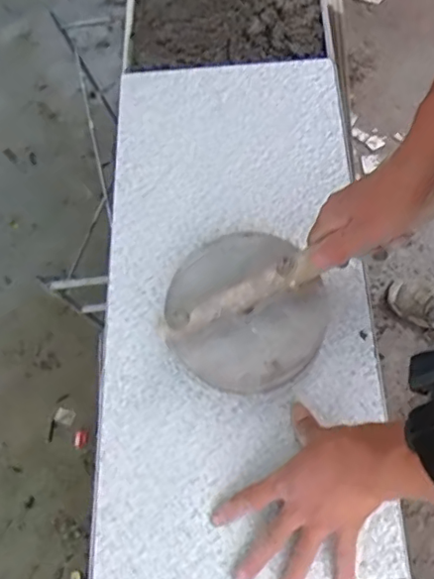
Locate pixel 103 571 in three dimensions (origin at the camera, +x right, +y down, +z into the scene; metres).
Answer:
(-0.097, 0.248, 0.543)

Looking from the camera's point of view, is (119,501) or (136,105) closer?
(119,501)

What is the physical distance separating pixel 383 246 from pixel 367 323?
0.332ft

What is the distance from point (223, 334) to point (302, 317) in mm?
79

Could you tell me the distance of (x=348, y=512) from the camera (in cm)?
47.2

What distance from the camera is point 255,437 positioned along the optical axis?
0.568 metres

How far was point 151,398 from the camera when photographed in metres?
0.596

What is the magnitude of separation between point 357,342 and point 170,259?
226mm

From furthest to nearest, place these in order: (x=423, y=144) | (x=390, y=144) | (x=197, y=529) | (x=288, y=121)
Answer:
(x=390, y=144), (x=288, y=121), (x=197, y=529), (x=423, y=144)

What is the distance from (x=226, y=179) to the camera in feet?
2.216

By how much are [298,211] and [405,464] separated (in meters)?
0.344

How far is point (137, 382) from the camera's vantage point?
60.4 centimetres

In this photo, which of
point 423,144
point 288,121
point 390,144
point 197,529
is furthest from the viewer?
point 390,144

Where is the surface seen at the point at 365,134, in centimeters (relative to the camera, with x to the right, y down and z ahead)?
(36.6, -38.3, 134.8)

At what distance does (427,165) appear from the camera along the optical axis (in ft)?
1.496

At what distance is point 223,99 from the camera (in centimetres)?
71.2

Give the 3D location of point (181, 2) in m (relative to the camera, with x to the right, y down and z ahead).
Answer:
(-0.048, -0.398, 0.770)

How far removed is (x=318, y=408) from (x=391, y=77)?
1111 millimetres

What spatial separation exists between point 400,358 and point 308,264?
0.739 meters

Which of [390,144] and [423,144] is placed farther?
[390,144]

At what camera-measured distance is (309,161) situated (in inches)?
26.20

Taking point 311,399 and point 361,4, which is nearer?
point 311,399

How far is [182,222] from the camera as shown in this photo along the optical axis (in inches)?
26.11
